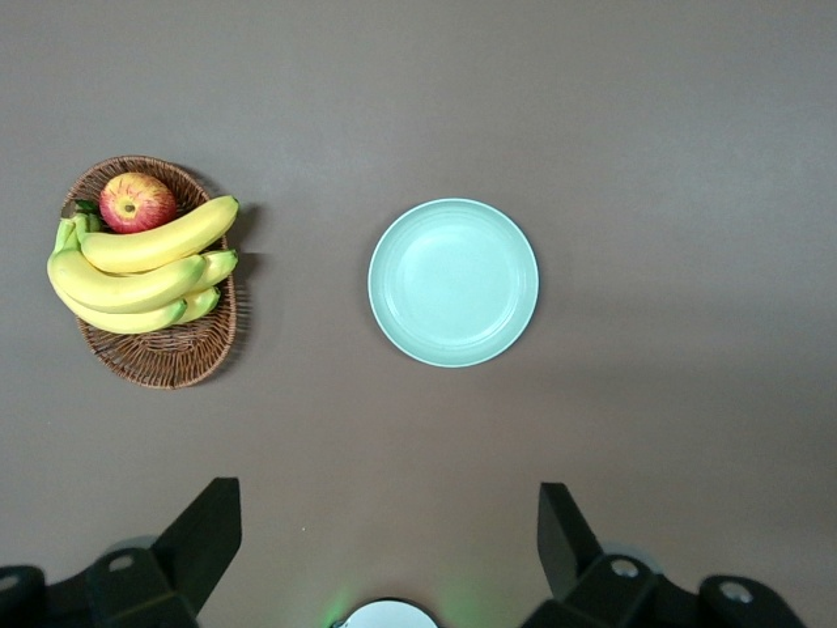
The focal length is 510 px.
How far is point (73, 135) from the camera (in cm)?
61.0
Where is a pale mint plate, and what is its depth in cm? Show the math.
Pixel: (454, 267)
Opposite edges: (368, 283), (538, 283)
Apparent size = 538 − 368 = 170 px
Actual size ≈ 20.0 cm
Distance = focal length × actual size / apparent size = 510 × 20.0 / 170 = 60.0 cm
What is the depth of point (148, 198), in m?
0.551
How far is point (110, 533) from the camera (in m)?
0.712
